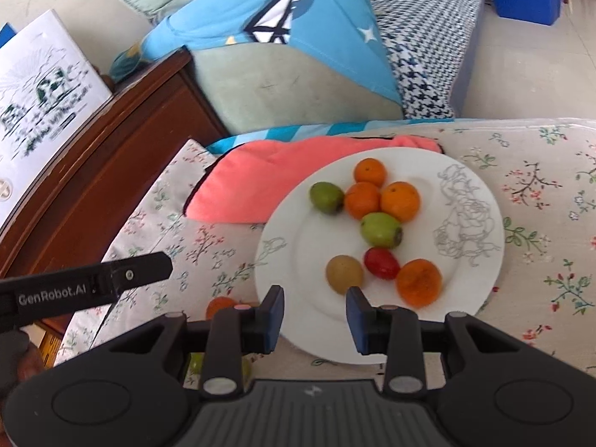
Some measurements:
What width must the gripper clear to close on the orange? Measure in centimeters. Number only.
3.1
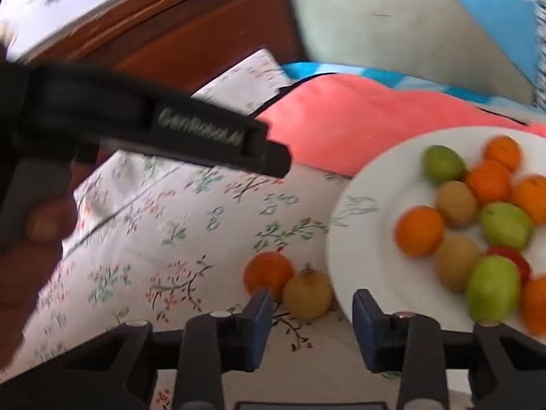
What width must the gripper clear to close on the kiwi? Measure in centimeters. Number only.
2.9
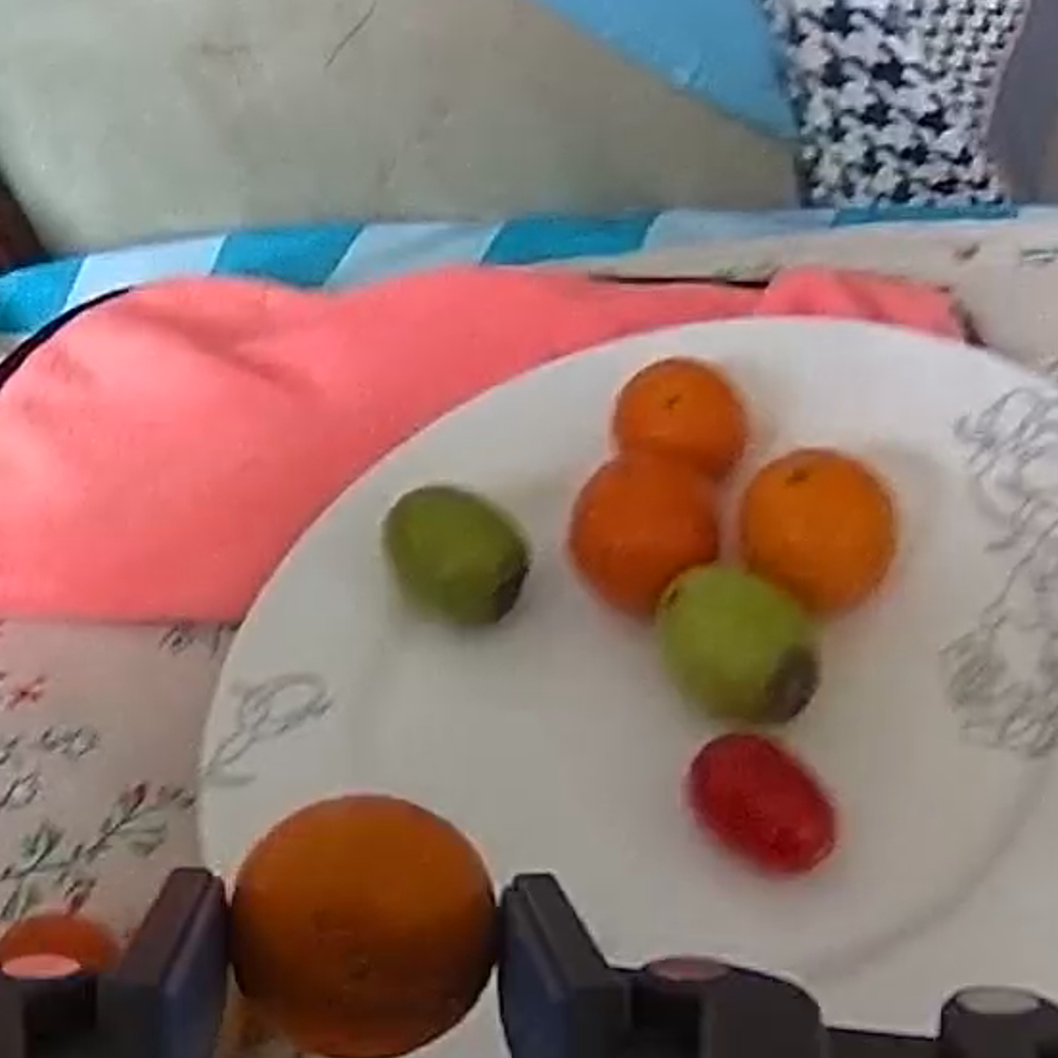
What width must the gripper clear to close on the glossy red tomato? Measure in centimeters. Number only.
2.0
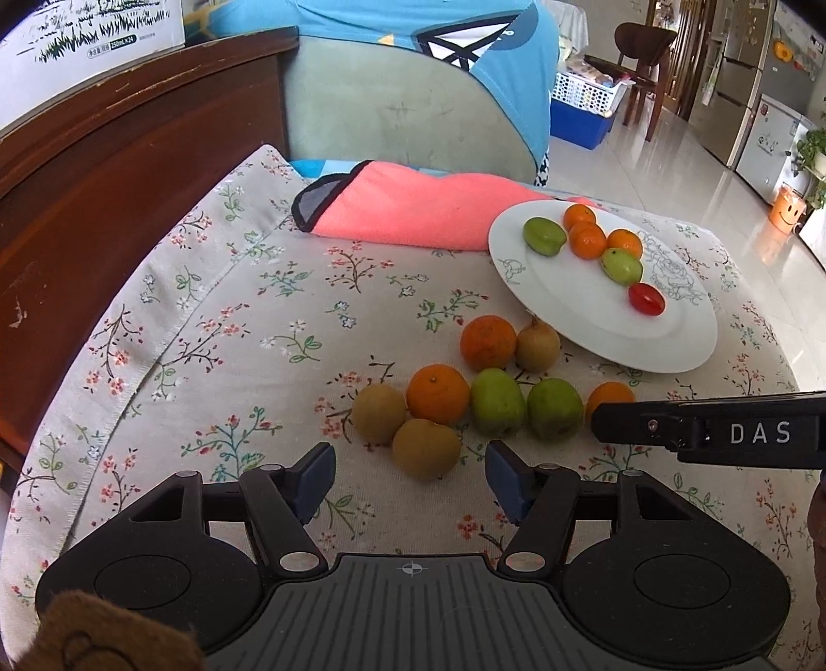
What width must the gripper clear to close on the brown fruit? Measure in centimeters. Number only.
3.1
